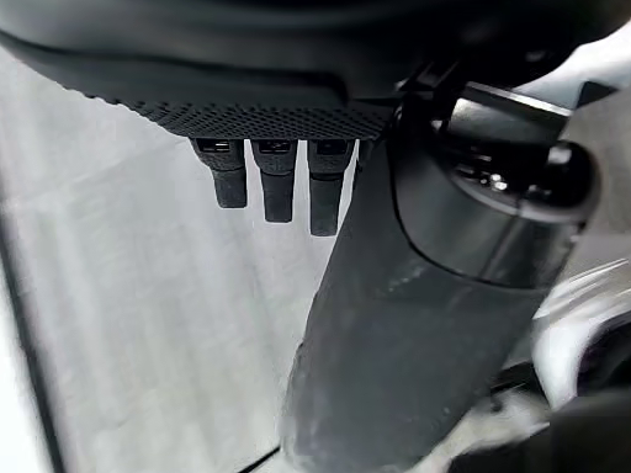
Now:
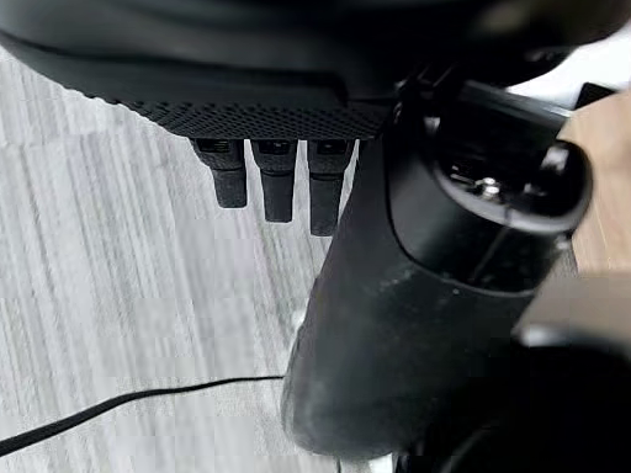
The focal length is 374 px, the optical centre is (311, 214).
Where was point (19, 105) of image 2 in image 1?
hidden
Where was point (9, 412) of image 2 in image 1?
[174, 376]
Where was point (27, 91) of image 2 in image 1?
hidden
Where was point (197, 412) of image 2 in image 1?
hidden
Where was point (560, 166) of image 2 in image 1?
on the gripper
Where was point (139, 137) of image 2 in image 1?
hidden
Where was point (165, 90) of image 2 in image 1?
on the gripper
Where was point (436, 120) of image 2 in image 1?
on the gripper
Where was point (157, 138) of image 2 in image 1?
hidden
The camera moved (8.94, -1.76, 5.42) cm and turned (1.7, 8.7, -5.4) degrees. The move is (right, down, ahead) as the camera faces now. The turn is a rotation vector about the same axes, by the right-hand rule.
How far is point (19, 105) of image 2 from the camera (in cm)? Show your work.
Match in image 1: hidden, so can't triangulate
Depth ≈ 62.5 cm
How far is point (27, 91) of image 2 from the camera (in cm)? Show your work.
Match in image 1: hidden, so can't triangulate
Depth ≈ 62.7 cm
